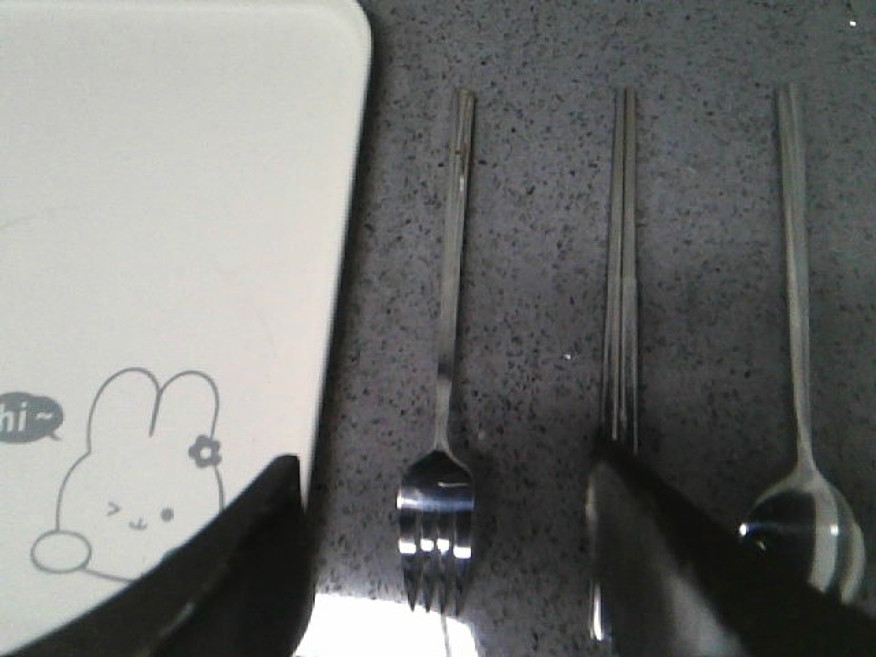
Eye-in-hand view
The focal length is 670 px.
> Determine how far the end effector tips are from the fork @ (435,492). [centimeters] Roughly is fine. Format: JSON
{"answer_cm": 10}
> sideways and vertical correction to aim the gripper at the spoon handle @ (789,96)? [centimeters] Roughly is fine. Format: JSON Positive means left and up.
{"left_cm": -13, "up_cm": 6}
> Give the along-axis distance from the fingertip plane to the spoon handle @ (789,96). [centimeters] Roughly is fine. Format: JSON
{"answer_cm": 16}
